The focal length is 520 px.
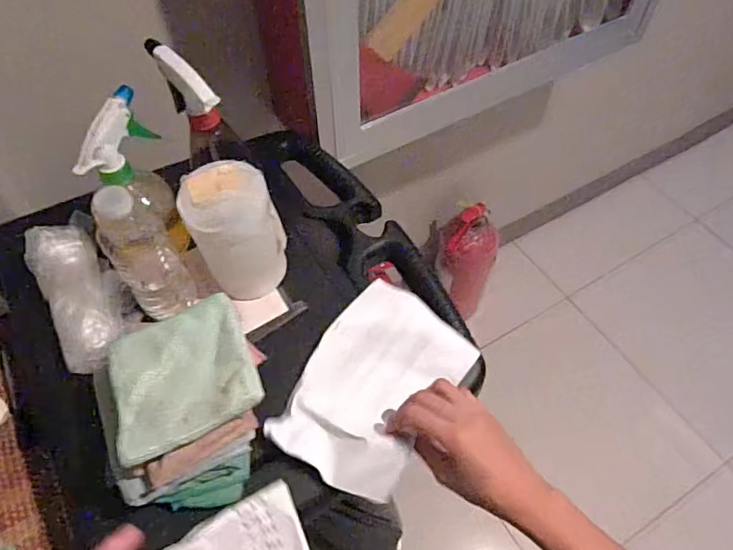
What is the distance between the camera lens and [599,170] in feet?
6.614

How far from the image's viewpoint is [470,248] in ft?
4.762

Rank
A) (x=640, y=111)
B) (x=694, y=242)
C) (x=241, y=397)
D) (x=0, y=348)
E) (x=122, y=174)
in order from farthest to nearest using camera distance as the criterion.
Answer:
(x=694, y=242) → (x=640, y=111) → (x=0, y=348) → (x=122, y=174) → (x=241, y=397)

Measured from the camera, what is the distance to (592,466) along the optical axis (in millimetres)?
1937

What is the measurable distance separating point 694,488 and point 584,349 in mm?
529

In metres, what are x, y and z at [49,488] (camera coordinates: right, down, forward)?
(-0.361, 0.243, 0.586)

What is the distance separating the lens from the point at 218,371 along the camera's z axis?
1.457 feet

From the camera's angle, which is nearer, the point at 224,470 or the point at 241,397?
the point at 241,397

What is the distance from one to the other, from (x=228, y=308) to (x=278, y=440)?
0.139 m

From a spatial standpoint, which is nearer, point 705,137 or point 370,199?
point 370,199

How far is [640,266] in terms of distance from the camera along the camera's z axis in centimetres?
216.3

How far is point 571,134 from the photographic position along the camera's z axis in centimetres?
197.5

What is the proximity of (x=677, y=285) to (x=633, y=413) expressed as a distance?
657mm

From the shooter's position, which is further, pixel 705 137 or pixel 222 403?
pixel 705 137

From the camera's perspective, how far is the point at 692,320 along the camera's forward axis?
7.098 feet

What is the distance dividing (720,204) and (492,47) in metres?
1.849

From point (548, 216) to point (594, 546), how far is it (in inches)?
72.32

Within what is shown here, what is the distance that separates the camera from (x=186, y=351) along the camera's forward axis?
451 mm

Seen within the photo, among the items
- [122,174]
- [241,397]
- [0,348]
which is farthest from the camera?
[0,348]

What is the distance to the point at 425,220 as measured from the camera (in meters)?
1.549

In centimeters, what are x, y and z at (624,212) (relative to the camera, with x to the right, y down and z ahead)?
(101.8, -24.6, 211.0)

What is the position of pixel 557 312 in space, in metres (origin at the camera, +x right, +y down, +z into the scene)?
(0.687, 0.135, 1.918)

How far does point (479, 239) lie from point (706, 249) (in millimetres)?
1224
